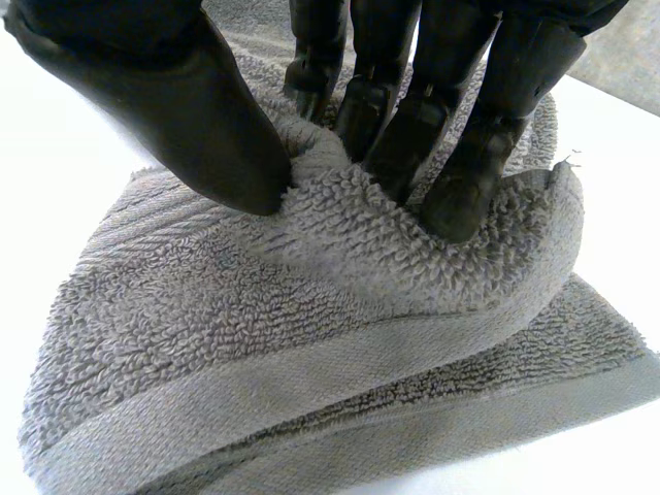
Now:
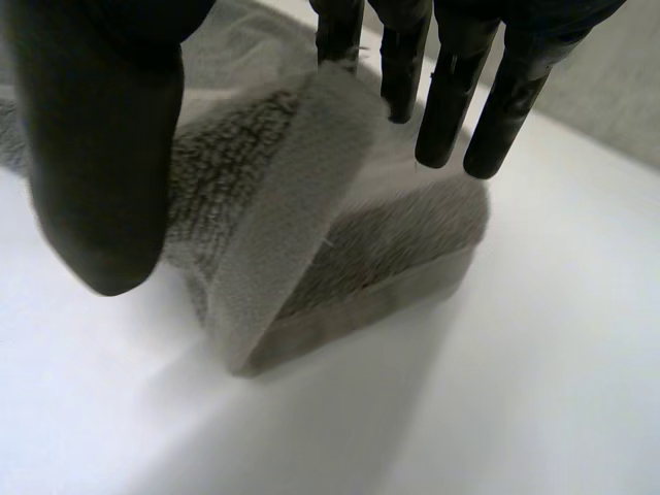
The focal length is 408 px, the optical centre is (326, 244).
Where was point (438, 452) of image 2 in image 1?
out of view
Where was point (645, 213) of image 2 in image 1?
out of view
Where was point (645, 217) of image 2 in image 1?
out of view
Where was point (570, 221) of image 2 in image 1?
out of view
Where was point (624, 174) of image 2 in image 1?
out of view
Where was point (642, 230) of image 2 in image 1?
out of view
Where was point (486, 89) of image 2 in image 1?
[656, 117]
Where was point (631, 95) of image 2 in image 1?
out of view
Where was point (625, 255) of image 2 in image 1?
out of view
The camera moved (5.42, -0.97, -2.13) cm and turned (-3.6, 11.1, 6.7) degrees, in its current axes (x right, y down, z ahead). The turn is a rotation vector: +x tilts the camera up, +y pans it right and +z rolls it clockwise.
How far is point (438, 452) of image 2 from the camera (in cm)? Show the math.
Same point in image 1: out of view, so can't triangulate
Depth ≈ 24.1 cm
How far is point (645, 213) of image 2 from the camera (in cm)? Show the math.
Same point in image 1: out of view, so can't triangulate
Depth ≈ 41.8 cm
